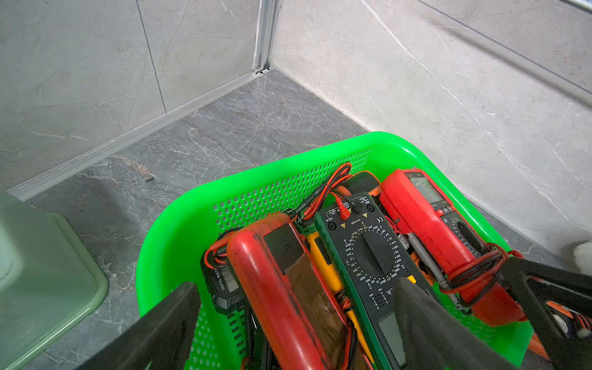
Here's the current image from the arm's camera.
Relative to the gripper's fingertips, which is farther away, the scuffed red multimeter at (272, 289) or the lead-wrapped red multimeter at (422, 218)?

The lead-wrapped red multimeter

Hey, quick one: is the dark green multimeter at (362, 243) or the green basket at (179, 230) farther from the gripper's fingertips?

The dark green multimeter

